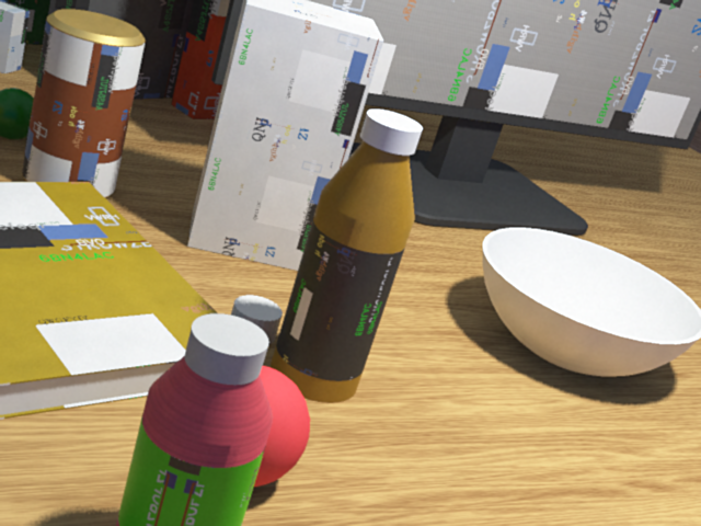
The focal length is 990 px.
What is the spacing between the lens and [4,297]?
525mm

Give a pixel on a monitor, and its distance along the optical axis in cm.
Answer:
(523, 83), 93.7 cm

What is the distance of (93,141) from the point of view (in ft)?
2.242

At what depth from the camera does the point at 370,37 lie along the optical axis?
63.9cm

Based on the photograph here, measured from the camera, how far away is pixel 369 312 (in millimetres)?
542

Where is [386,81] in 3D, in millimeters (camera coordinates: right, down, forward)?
(31, -158, 867)

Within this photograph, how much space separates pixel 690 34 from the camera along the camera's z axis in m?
1.005

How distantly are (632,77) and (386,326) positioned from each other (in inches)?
18.76

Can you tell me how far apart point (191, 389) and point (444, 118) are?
629 mm

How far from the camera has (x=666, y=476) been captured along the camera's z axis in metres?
0.596

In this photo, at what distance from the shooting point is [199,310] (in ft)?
1.878

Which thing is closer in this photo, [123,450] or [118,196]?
[123,450]

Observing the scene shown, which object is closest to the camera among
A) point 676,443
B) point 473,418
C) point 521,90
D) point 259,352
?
point 259,352

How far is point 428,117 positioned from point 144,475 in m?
0.875

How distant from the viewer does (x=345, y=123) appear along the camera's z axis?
2.171 ft

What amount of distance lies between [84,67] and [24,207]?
0.340ft

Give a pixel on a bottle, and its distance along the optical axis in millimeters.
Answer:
(202, 431), 370 millimeters

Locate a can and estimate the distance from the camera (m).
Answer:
[82,99], 0.667 m

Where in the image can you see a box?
(282, 127)

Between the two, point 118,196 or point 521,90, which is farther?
point 521,90

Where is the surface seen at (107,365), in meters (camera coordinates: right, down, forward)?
(-0.121, 0.051, 0.496)
